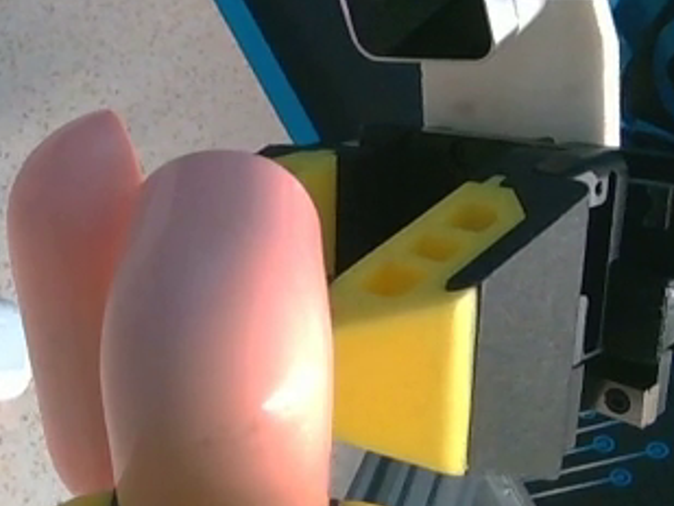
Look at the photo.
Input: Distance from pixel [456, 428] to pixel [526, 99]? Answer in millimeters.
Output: 93 millimeters
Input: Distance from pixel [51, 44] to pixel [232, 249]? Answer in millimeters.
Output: 436 millimeters
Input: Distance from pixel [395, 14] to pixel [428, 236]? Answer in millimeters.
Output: 62 millimeters
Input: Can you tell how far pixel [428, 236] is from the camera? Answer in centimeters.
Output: 16.6 centimeters
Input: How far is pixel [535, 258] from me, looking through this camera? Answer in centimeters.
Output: 15.8 centimeters
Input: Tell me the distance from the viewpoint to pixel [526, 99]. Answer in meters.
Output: 0.211 meters
